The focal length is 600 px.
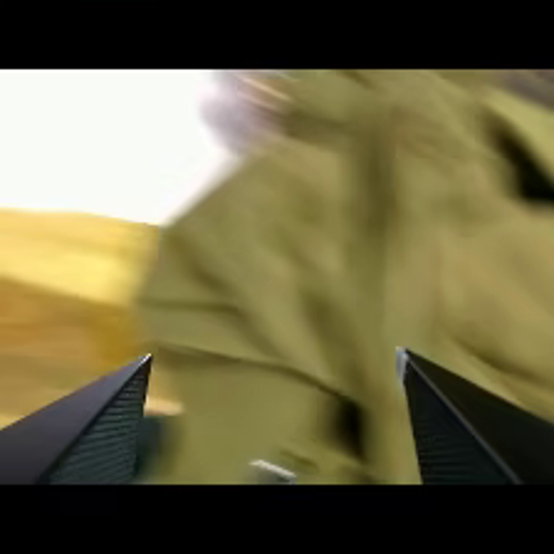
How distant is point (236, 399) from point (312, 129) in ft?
0.58

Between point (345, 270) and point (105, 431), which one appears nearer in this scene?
point (105, 431)

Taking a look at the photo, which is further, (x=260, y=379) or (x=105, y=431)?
(x=260, y=379)

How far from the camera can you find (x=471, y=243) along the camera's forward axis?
38.9cm

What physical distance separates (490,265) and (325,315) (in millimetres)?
130

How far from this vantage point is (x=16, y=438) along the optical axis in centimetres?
8.0

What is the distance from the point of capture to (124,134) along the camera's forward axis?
377 millimetres

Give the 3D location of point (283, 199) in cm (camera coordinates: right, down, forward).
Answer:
(1.4, -5.1, 34.4)

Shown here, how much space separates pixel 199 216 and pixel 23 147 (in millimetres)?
125

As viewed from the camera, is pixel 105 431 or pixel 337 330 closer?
pixel 105 431

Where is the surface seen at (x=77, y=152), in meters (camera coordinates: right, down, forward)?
(-0.113, -0.084, 0.371)

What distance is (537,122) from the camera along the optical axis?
421 mm

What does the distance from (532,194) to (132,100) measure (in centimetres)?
28.3

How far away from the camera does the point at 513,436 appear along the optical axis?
82 mm

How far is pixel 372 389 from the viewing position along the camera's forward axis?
33.0 cm

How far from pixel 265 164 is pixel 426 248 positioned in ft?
0.37

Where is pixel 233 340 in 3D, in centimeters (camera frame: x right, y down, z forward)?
(-1.4, 3.0, 33.6)

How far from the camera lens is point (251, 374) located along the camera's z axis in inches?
13.27

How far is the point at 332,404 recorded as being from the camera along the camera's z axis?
1.133 ft

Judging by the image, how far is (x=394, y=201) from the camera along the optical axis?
0.37m

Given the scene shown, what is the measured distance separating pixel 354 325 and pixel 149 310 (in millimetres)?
116
